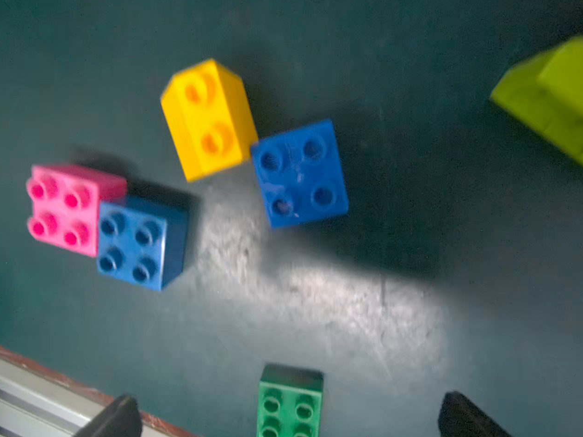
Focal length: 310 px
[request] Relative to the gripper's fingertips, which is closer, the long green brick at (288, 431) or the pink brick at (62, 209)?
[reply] long green brick
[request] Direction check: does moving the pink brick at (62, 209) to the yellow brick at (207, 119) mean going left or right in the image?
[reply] right
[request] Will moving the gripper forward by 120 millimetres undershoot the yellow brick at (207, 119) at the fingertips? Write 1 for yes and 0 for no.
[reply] 0
